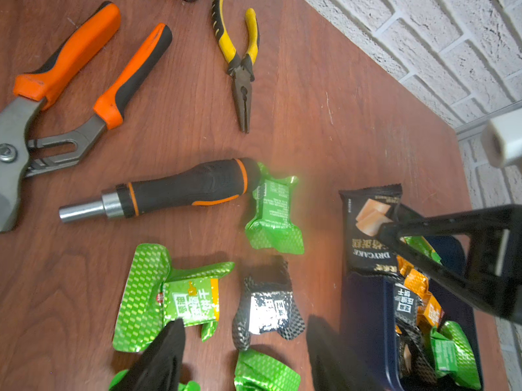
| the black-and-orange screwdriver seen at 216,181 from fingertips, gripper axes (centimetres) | 3 left; 2 up; 11 forward |
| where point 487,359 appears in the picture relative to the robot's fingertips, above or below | below |
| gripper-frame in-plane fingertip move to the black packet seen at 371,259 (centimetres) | 11 right; 5 down |
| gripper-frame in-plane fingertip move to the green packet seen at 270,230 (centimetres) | 2 right; 3 down |
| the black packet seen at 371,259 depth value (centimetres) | 20 |
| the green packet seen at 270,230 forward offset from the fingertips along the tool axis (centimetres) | 12 |
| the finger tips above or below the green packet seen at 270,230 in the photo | below |
